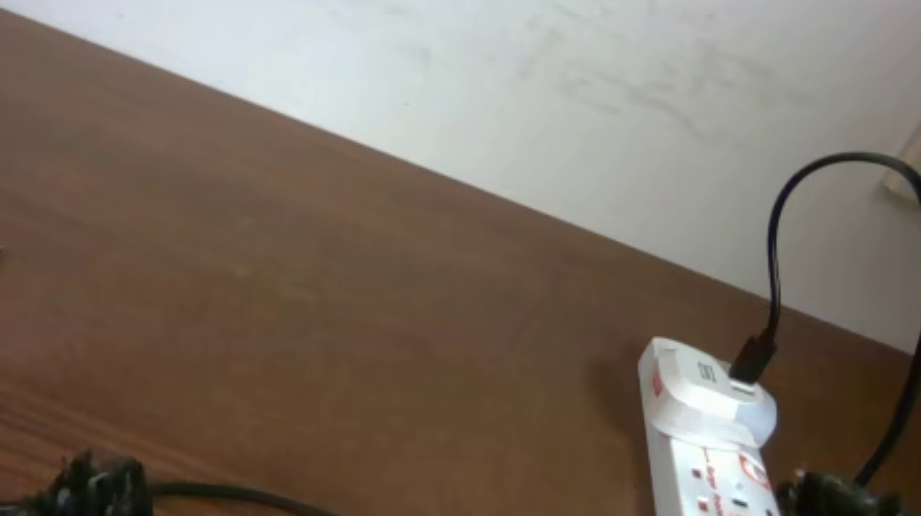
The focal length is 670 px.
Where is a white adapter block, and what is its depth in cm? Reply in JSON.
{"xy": [711, 415], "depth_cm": 35.9}
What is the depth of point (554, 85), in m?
0.579
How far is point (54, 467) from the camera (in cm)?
25.9
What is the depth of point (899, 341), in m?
0.657
